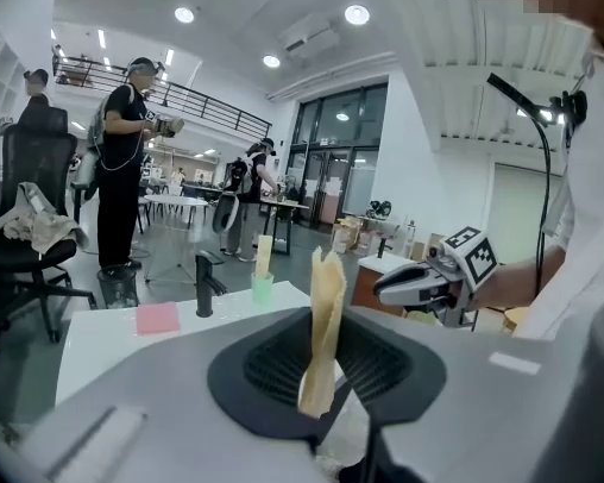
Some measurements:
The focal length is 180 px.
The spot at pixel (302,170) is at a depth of 18.7 feet.
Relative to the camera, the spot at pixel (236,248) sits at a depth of 7.2 feet.
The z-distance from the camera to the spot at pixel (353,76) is 12.1 feet.
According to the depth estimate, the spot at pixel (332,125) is 16.0 feet from the camera.
